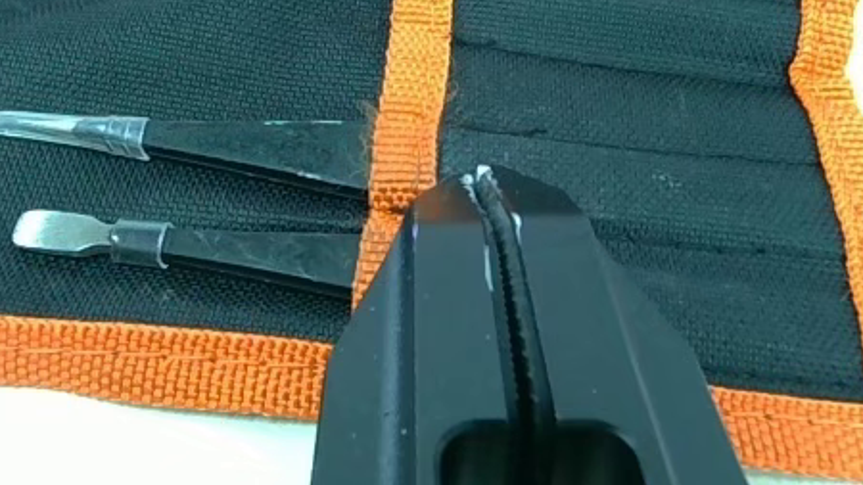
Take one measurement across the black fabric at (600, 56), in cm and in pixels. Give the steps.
Actual size ≈ 5.7 cm
Opposite edges: (451, 81), (798, 25)
Size in pixels = √((798 − 451)² + (81 − 25)²) = 351 px
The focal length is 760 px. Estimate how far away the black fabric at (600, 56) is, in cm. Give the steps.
Depth = focal length × actual size ÷ size in pixels = 760 × 5.7 ÷ 351 = 12.3 cm
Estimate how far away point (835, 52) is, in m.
0.118
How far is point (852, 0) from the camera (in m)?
0.121
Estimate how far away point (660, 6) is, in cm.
12.2
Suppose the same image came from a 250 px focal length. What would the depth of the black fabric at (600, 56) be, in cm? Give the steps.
Depth = focal length × actual size ÷ size in pixels = 250 × 5.7 ÷ 351 = 4.1 cm
